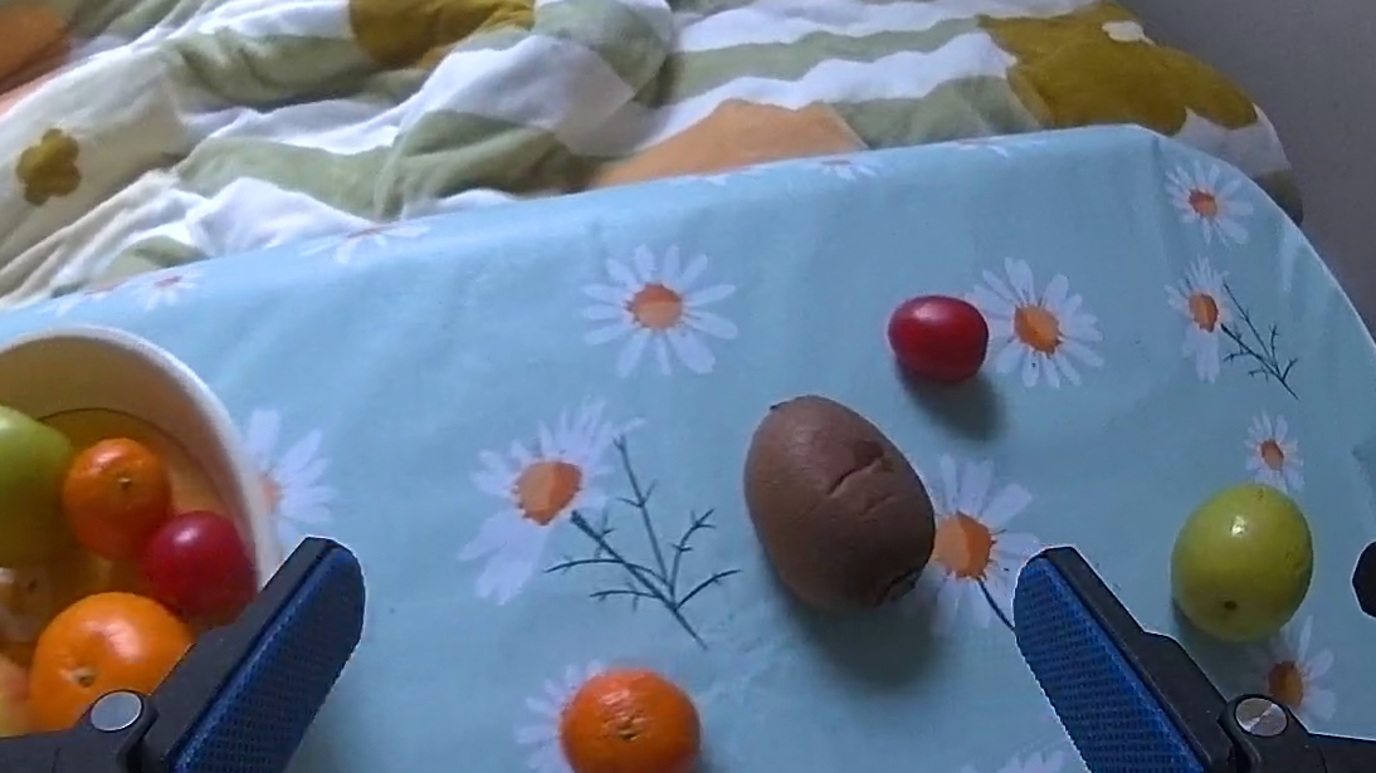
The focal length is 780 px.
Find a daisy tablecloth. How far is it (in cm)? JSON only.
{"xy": [473, 363], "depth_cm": 25.2}
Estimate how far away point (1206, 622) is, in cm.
20.4
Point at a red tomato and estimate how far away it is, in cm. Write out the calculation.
Location: (938, 338)
Endpoints: (937, 294), (937, 385)
Size in pixels = 385 − 294 = 91 px
Real size ≈ 3.1 cm
Distance from the camera = focal length × real size ÷ size in pixels = 780 × 3.1 ÷ 91 = 26.6 cm
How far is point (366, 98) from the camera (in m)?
0.57
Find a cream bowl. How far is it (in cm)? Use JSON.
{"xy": [209, 414], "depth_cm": 19.2}
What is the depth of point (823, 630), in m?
0.21
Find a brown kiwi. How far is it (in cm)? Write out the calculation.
Location: (838, 502)
Endpoints: (755, 530), (917, 476)
Size in pixels = √((917 − 755)² + (530 − 476)²) = 171 px
Real size ≈ 4.8 cm
Distance from the camera = focal length × real size ÷ size in pixels = 780 × 4.8 ÷ 171 = 21.9 cm
